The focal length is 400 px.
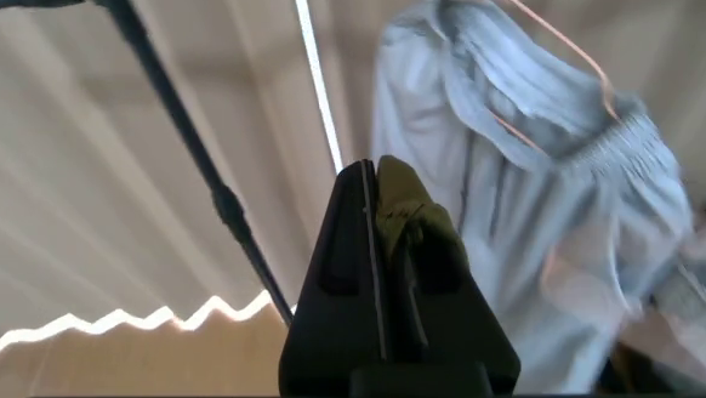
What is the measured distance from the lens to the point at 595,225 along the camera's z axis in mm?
328

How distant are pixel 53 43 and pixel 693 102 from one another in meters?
1.183

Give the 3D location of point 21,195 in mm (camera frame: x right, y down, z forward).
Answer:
(-736, -7, 845)

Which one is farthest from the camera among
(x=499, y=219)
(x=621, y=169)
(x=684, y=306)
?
(x=684, y=306)

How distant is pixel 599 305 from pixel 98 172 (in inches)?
35.65

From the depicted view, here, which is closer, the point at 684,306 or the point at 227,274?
the point at 684,306

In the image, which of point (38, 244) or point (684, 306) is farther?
point (38, 244)

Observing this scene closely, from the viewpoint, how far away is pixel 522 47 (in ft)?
1.224

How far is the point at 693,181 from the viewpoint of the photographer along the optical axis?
0.997 m

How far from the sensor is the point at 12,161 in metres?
0.772

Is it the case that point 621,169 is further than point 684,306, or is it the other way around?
point 684,306

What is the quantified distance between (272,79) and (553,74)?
1.591 feet

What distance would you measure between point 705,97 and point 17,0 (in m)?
1.098

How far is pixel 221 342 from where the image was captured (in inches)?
51.97

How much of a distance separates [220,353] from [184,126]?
1120 millimetres

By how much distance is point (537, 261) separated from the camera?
43.6 centimetres

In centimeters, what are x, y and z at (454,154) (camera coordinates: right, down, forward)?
(13.4, -5.9, 52.9)

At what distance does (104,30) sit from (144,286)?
849 mm

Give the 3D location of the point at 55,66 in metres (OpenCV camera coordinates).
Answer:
(-0.490, -0.219, 0.625)

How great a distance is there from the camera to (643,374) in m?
1.002

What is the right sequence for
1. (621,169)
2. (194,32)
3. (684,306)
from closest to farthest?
(621,169)
(194,32)
(684,306)

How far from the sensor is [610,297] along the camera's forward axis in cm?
34.3

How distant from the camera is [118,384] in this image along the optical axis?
1274mm
